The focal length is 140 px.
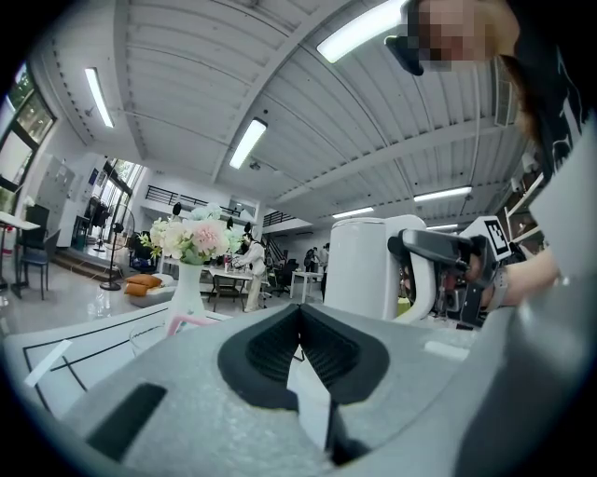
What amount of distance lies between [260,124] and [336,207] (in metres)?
3.359

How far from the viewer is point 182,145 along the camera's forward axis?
6.612 ft

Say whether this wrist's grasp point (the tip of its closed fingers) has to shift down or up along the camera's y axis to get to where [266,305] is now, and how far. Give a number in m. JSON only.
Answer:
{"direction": "down", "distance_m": 1.490}

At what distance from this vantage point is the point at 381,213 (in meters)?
4.252

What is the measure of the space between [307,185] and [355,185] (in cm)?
114.0

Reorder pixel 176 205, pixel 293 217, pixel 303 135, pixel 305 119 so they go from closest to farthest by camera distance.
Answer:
1. pixel 305 119
2. pixel 303 135
3. pixel 176 205
4. pixel 293 217

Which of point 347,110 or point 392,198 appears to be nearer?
point 347,110

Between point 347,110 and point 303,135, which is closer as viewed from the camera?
point 347,110

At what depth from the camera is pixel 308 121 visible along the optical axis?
1.644m

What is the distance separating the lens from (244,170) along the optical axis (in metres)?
2.934

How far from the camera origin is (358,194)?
3384 millimetres

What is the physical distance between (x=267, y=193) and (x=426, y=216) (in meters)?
5.312

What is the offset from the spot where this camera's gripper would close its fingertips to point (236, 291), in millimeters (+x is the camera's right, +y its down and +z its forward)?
(-1166, 962, 2289)

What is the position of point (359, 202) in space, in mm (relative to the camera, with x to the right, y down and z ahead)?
(1747, -984, 3789)

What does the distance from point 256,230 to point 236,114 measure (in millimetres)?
2766

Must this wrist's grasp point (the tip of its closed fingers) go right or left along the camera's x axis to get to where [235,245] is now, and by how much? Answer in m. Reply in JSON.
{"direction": "left", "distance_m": 0.179}

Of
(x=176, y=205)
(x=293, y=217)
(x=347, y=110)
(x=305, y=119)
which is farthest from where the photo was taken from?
(x=293, y=217)

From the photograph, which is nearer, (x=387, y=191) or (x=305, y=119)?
(x=305, y=119)

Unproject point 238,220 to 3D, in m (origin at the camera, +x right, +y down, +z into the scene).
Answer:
(-1.428, -0.392, 3.166)

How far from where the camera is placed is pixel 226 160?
8.467 ft

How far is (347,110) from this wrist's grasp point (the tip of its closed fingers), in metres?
2.189

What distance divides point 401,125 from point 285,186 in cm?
278.7

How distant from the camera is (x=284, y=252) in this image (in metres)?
5.120

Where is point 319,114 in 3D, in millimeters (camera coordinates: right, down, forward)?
(276, -1634, 1506)

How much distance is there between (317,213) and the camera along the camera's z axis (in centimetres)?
460.7

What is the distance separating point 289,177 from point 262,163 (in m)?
0.656

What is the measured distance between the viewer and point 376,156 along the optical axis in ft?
6.428
